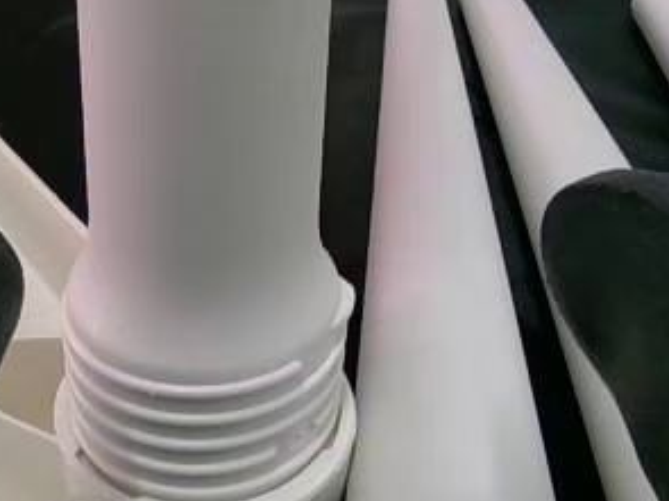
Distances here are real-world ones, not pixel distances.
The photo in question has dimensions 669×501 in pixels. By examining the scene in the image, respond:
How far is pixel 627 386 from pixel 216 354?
0.172ft

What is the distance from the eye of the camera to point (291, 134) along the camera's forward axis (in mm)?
115

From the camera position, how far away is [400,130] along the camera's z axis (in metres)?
0.252

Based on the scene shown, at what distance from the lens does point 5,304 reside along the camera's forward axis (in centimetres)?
9.4

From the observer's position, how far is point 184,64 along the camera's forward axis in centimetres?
10.4

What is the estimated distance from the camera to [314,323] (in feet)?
0.430

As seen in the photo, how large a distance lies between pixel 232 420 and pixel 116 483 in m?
0.022

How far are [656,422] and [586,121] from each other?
0.617 ft

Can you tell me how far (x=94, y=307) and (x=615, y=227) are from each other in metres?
0.068

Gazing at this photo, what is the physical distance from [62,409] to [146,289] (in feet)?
0.111

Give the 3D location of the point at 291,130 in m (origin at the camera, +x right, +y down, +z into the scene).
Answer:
(-0.005, -0.015, 0.115)

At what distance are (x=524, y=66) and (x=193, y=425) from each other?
0.209 meters

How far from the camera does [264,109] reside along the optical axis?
110 millimetres

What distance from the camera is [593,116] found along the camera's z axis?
27.0 centimetres

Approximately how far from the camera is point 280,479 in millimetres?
135

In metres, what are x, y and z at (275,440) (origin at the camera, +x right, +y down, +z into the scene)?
(-0.008, 0.026, 0.131)

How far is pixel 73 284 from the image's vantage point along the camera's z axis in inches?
5.10

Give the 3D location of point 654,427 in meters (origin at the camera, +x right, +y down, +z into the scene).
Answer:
(0.028, 0.015, 0.088)
